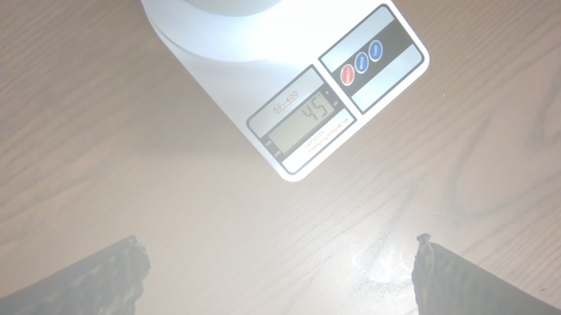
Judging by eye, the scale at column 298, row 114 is 22 cm from the camera.
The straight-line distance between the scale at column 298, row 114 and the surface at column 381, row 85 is 7 cm.
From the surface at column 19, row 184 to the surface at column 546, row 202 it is 44 cm.
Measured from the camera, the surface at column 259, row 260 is 23 cm away.
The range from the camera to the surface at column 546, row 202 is 24 cm.
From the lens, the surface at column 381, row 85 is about 22 cm away.
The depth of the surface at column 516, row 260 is 24 cm.
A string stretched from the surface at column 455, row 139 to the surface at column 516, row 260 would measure 12 cm.
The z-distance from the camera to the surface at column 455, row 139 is 24 cm.
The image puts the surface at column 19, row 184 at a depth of 23 cm.
